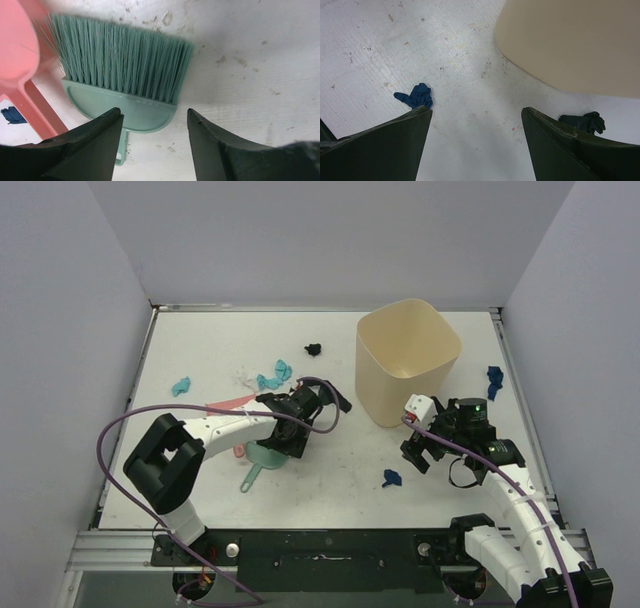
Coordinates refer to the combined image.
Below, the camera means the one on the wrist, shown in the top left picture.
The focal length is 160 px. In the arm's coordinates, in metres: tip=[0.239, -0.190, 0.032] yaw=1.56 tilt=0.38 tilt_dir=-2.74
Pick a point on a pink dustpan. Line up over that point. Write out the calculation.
Pink dustpan: at (19, 56)
Spot straight below the gripper: (156, 102)
Offset right in the picture ≈ -0.147 m
Offset up in the picture ≈ 0.036 m
Picture right, in the arm's axes = (cos(yaw), sin(yaw)) = (cos(1.56), sin(1.56)) = (0.011, 1.000)
Picture up, in the arm's axes = (-sin(yaw), cos(yaw)) = (-1.000, 0.011)
Move = offset right * picture right + offset up * picture up = -0.147 * (0.011, 1.000) + 0.036 * (-1.000, 0.011) = (-0.038, -0.147) m
Goal = tip + move = (0.239, -0.190) + (-0.038, -0.147) = (0.201, -0.337) m
Length of the move = sqrt((-0.038)^2 + (-0.147)^2) = 0.152 m
Already lined up (within 0.02 m)? 0.152 >= 0.02, so no
